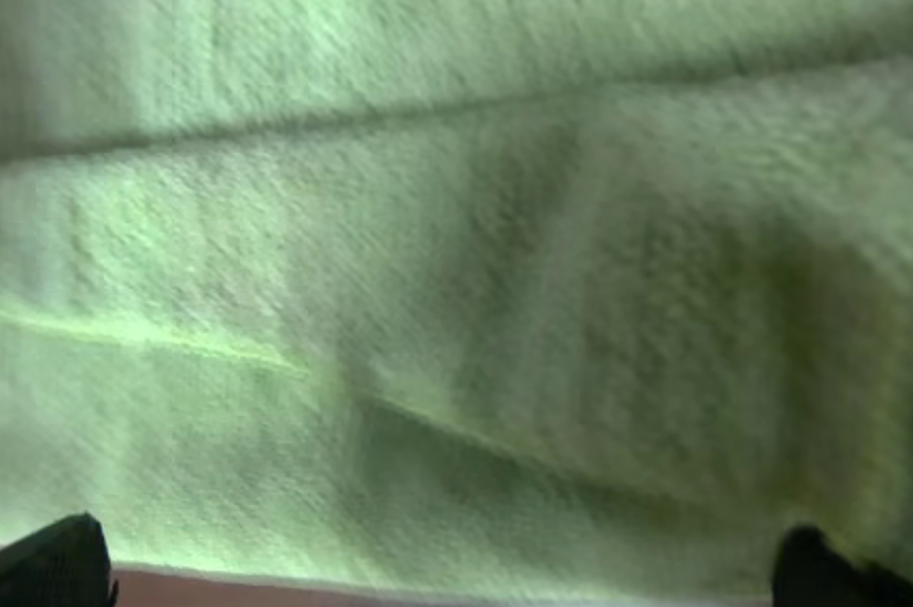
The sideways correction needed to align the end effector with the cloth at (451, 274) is 0.002 metres to the right.
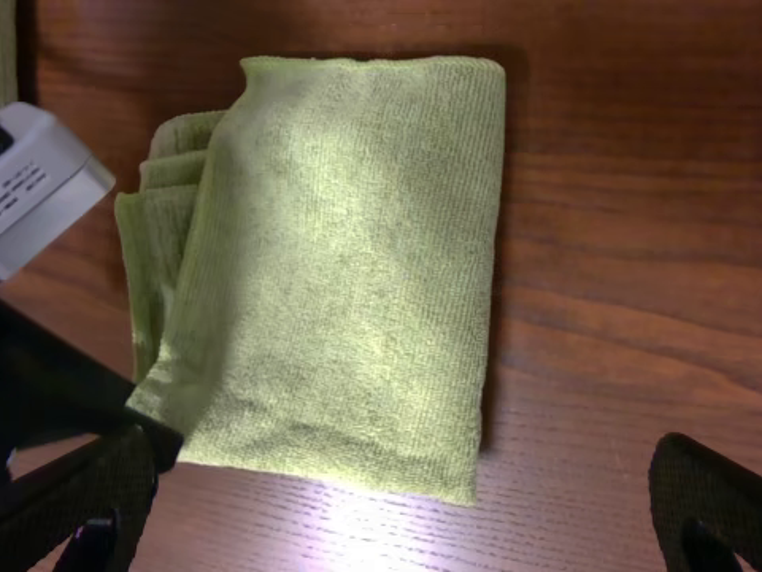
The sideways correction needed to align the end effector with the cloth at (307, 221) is 0.035 metres to the left.
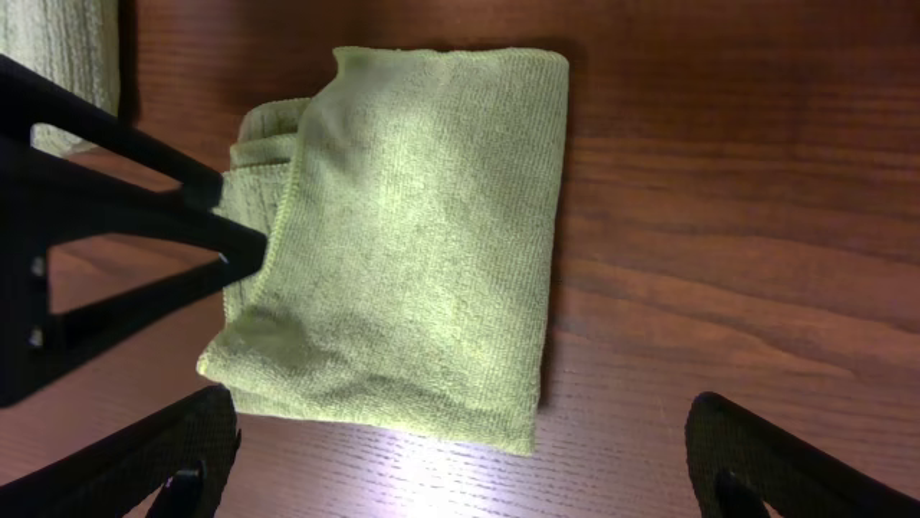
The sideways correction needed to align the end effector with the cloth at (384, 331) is 0.031 metres to the left.
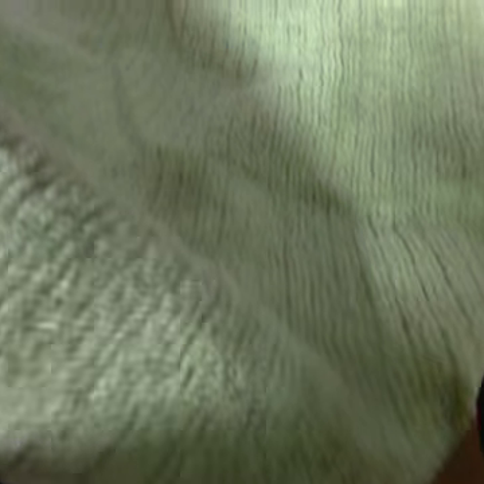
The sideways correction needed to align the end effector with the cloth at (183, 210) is 0.027 metres to the left.
